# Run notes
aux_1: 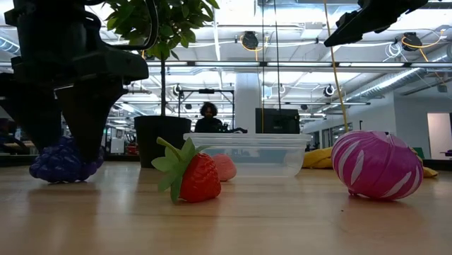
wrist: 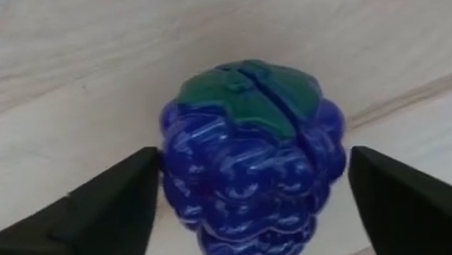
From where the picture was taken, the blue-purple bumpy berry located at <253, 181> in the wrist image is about 8 centimetres away.
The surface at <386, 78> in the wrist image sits 12 centimetres from the camera.
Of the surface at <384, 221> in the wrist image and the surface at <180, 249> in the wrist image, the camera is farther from the surface at <180, 249> in the wrist image.
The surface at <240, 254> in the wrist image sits 9 centimetres from the camera.
